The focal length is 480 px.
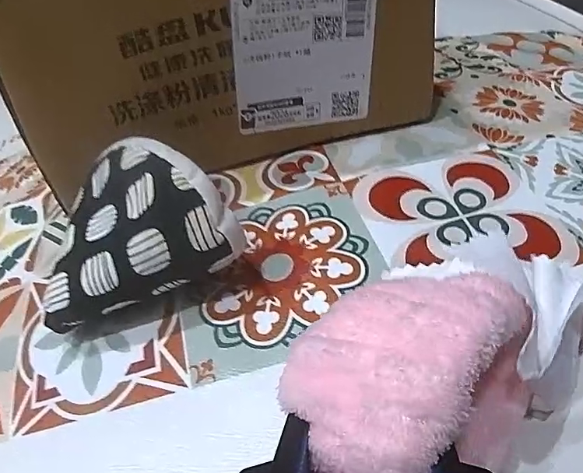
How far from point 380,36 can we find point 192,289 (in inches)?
6.31

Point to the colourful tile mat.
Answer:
[566,166]

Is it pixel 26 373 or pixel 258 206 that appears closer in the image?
pixel 26 373

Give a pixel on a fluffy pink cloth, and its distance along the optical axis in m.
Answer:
(408,370), 0.099 m

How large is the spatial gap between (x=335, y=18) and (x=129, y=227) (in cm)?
14.3

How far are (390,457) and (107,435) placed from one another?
122 mm

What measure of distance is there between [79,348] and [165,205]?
0.262ft

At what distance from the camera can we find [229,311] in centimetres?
19.8

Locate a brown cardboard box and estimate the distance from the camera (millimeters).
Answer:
[215, 43], 223 millimeters

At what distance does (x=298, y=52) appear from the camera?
23.5cm

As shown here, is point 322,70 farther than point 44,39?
Yes

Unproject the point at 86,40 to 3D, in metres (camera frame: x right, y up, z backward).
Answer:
(-0.101, 0.096, -0.203)

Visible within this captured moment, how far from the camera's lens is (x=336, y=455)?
0.10 meters

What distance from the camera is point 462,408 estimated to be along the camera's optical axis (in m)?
0.09

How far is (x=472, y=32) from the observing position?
41.0 centimetres

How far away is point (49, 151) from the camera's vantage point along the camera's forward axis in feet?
0.77

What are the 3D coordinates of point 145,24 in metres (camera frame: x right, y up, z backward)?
(-0.072, 0.102, -0.207)

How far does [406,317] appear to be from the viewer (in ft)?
0.36

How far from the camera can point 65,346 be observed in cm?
20.0

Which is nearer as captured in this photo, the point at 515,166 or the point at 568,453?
the point at 568,453
